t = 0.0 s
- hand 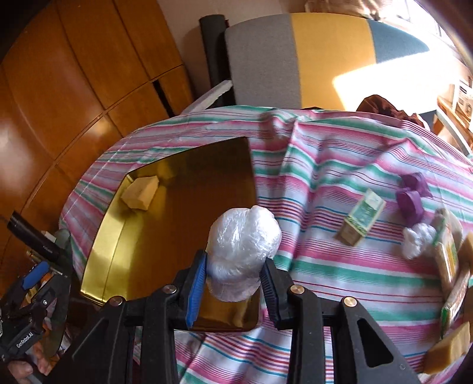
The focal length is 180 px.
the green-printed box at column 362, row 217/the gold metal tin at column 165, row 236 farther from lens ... The gold metal tin
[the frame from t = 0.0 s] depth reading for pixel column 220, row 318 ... 6.9in
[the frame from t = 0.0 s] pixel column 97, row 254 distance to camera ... 9.6in
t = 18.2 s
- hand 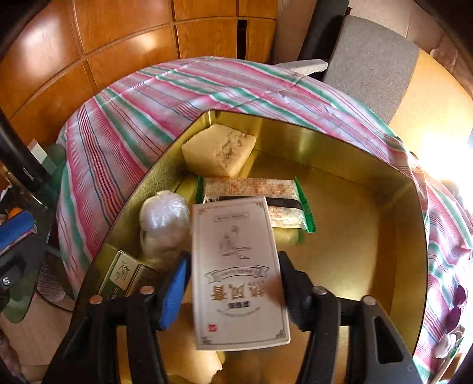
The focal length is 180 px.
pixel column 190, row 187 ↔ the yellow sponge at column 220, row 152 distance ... 1.9in
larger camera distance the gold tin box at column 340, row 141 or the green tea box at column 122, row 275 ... The gold tin box
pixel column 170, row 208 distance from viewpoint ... 5.5in
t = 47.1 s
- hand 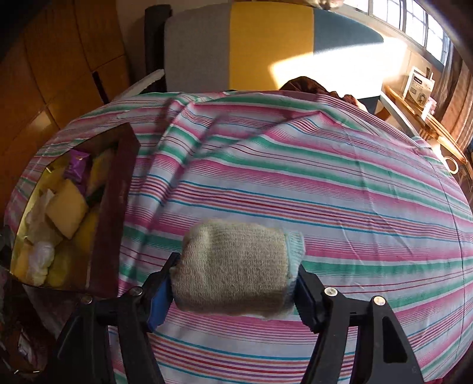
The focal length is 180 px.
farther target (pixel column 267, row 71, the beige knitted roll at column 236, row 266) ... Pixel column 267, row 71
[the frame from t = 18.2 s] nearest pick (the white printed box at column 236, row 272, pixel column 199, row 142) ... The white printed box at column 236, row 272
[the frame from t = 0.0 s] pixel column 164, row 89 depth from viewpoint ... 37.3in
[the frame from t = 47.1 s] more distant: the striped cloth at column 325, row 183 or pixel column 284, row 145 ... Pixel column 284, row 145
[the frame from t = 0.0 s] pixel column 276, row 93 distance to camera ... 30.2in
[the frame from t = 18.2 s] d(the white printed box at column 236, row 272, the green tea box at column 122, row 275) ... 3.5in
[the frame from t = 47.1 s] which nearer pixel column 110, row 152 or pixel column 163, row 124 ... Pixel column 110, row 152
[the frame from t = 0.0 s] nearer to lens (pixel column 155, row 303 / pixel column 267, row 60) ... Pixel column 155, row 303
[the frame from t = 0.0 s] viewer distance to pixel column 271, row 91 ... 30.4in
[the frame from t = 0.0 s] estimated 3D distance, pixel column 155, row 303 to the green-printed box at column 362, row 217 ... 8.2in
